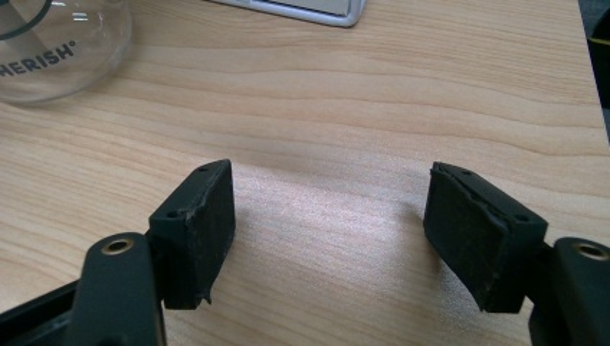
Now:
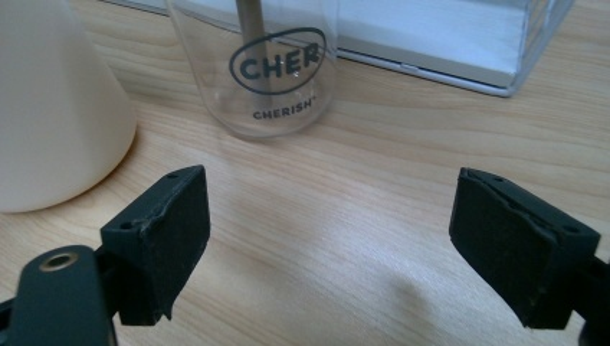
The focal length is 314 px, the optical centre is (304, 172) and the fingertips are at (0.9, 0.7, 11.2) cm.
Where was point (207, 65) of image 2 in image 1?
out of view
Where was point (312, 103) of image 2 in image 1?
[74, 50]
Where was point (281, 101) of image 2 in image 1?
[13, 50]
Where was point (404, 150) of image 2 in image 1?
[219, 101]
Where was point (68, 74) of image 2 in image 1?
out of view
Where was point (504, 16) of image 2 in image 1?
out of view
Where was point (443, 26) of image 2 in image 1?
out of view
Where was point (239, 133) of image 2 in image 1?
[8, 98]
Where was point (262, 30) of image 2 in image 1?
out of view
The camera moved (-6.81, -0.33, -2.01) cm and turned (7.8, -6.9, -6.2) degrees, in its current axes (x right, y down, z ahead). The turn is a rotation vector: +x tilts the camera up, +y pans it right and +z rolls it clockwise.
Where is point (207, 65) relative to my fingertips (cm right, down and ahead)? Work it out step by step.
Same point in image 1: out of view, so can't triangulate
Depth by eye ≈ 13.3 cm
Right of the camera = (x - centre x) · depth / focal length = (207 - 304) · 13.3 / 314 = -4.1 cm
Down from the camera = (y - centre y) · depth / focal length = (65 - 172) · 13.3 / 314 = -4.5 cm
Offset = (right, down, depth) - fingertips = (-4.1, -4.5, 13.3) - (0.9, 0.7, 11.2) = (-5.0, -5.2, 2.1) cm
Would the fingertips close on that exact spot? no
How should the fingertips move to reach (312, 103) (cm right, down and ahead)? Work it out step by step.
Same point in image 1: (74, 50)
Lens distortion: small
With the camera's turn undone = (74, 50) rotated by (-7.8, 6.9, 6.2) degrees = (146, 85)
Shift in x = 146 - 312 = -166 px
Pixels from centre = 146 - 304 = -158 px
Depth = (focal length · move right - pixels from centre · move ahead) / shift = (314 · (-6.81) - (-158) · (-2.01)) / (-166) = (-2138.34 - 317.58) / (-166) = -2455.92 / (-166) = 14.8 cm
Right of the camera = (x - centre x) · depth / focal length = (312 - 304) · 14.8 / 314 = 0.4 cm
Down from the camera = (y - centre y) · depth / focal length = (103 - 172) · 14.8 / 314 = -3.3 cm
Offset = (right, down, depth) - fingertips = (0.4, -3.3, 14.8) - (0.9, 0.7, 11.2) = (-0.5, -4.0, 3.6) cm
Would the fingertips close on that exact spot? no
